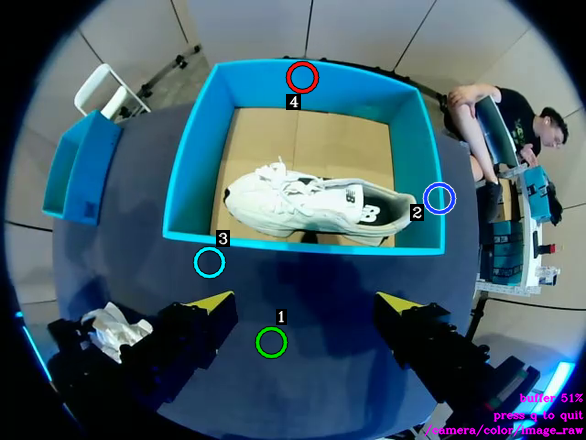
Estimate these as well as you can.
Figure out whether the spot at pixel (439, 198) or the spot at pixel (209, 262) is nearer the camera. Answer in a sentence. Weighing the spot at pixel (209, 262) against the spot at pixel (439, 198) for camera distance, the nearer is the spot at pixel (439, 198).
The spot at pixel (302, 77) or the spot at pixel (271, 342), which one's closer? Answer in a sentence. Looking at the spot at pixel (271, 342) and the spot at pixel (302, 77), what sits nearer the lens is the spot at pixel (302, 77).
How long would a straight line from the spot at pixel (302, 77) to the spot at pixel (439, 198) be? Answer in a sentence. The spot at pixel (302, 77) and the spot at pixel (439, 198) are 11.8 inches apart.
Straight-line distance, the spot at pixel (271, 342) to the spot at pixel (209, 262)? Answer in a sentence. The segment joining the spot at pixel (271, 342) and the spot at pixel (209, 262) has a length of 7.6 inches.
